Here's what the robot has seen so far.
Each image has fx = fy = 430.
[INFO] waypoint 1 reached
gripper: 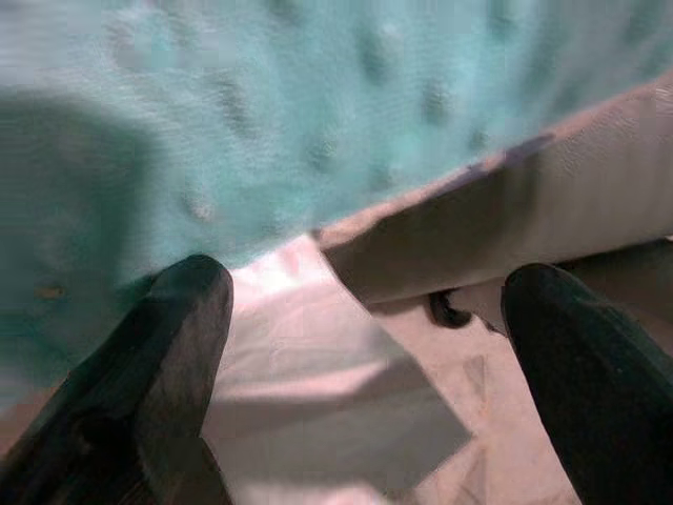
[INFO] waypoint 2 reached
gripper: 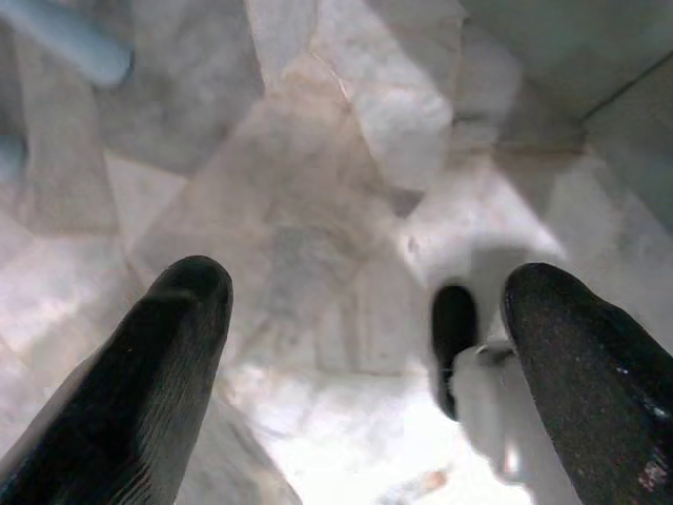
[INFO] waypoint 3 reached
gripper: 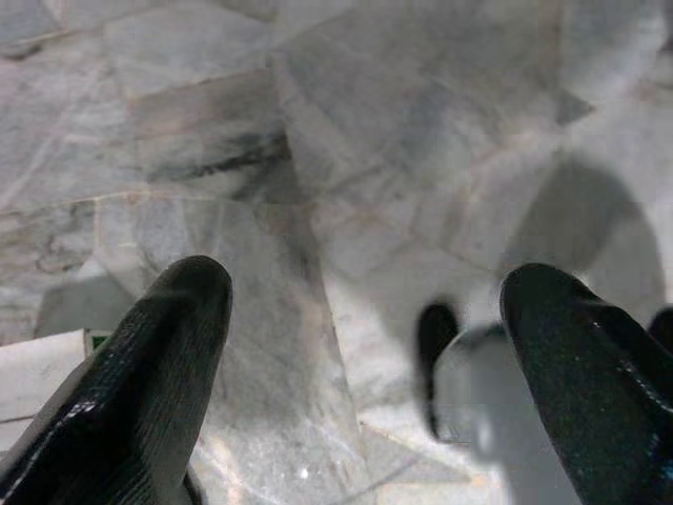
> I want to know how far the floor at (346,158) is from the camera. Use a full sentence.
The floor at (346,158) has a depth from the camera of 68.8 centimetres.
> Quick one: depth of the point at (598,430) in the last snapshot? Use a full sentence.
The point at (598,430) in the last snapshot appears at a camera distance of 6.8 centimetres.
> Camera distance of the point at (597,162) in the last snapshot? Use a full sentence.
Looking through the camera, the point at (597,162) in the last snapshot is about 64.0 centimetres away.
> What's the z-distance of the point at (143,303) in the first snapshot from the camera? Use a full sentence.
Measured from the camera, the point at (143,303) in the first snapshot is 7.2 centimetres away.
